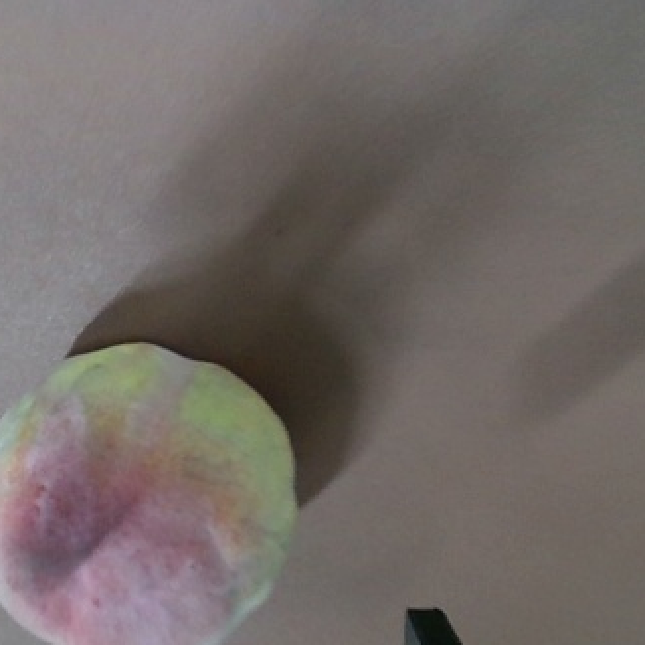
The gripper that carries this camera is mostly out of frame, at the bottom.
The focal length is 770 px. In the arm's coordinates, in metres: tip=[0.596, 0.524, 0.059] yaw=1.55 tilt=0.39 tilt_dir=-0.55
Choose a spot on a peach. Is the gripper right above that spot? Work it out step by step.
Peach: at (135, 515)
Where the gripper would land: (179, 626)
Gap right in the image ≈ -0.010 m
Gap up in the image ≈ 0.025 m
Image right, in the arm's axes = (cos(yaw), sin(yaw)) = (cos(1.55), sin(1.55)) = (0.021, 1.000)
Image up, in the arm's axes = (-sin(yaw), cos(yaw)) = (-1.000, 0.021)
Move = gap right × image right + gap up × image up = -0.010 × (0.021, 1.000) + 0.025 × (-1.000, 0.021) = (-0.025, -0.009) m
Goal = tip + move = (0.596, 0.524) + (-0.025, -0.009) = (0.571, 0.515) m
Length of the move = √((-0.025)² + (-0.009)²) = 0.027 m
Lined up (within 0.02 m)? 0.027 ≥ 0.02, so no
